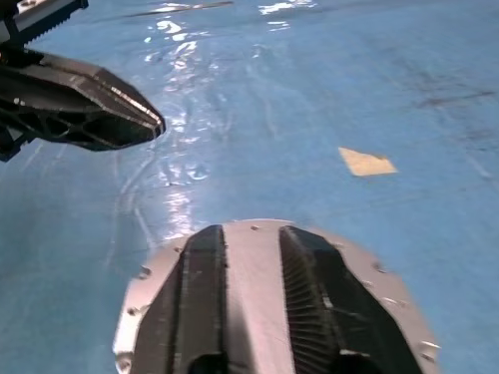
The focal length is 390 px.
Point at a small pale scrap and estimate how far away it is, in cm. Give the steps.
Location: (362, 164)
Edges: (343, 160), (396, 171)
Span in the image = √((396 - 343)² + (171 - 160)²) = 54 px
Actual span ≈ 3.0 cm
Depth = focal length · actual span / span in the image = 390 · 3.0 / 54 = 21.7 cm
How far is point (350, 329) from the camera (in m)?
0.06
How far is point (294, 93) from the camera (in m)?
0.29
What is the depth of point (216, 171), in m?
0.24
